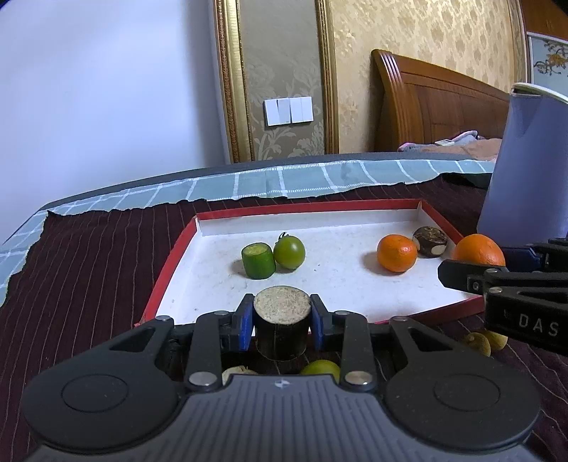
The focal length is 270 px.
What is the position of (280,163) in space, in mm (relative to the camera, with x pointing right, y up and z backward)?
(-3, 165, -589)

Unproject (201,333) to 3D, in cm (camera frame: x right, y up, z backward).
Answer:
(-2.8, -3.4, -8.6)

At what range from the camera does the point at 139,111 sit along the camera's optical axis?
28.42 inches

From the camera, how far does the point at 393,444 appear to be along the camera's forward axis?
0.04m

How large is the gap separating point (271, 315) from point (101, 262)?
31.7 centimetres

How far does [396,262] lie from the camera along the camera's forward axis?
0.824ft

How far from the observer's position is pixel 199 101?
784mm

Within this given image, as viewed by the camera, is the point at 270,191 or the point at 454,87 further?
the point at 454,87

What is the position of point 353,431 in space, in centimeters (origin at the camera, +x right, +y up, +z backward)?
(1.5, -4.0, -4.2)

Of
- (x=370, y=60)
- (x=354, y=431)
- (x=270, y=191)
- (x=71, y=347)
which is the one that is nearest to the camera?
(x=354, y=431)

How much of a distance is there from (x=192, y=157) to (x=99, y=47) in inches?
21.70

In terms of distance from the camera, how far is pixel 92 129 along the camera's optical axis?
26.63 inches

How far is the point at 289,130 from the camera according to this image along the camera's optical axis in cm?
86.7

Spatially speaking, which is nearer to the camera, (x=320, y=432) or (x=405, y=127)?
(x=320, y=432)

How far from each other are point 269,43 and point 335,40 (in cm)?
29.5

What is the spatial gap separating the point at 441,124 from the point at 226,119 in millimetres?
1017

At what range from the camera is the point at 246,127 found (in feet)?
2.59

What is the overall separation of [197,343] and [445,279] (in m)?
0.15

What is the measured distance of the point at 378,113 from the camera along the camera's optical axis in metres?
1.02

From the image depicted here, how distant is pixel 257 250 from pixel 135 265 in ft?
0.57

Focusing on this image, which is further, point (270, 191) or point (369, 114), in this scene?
point (369, 114)

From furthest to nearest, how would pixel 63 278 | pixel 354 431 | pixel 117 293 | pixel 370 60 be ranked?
pixel 370 60 > pixel 63 278 > pixel 117 293 > pixel 354 431

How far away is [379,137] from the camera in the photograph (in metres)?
1.05
